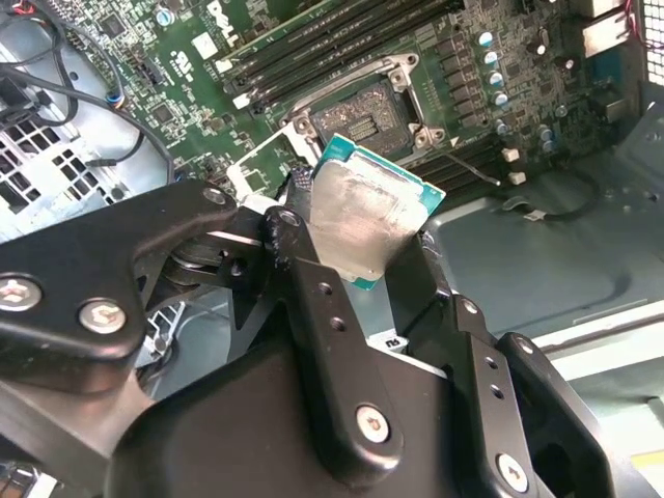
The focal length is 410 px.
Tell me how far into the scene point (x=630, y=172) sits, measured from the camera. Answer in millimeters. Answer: Roughly 239 mm from the viewpoint.
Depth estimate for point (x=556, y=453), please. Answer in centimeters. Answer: Looks like 9.1 cm.
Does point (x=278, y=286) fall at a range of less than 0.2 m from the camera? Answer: yes
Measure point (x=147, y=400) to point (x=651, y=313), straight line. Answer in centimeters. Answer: It comes to 21.7 cm.
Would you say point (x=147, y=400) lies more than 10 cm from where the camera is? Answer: no
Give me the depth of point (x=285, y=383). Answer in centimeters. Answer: The depth is 7.0 cm.
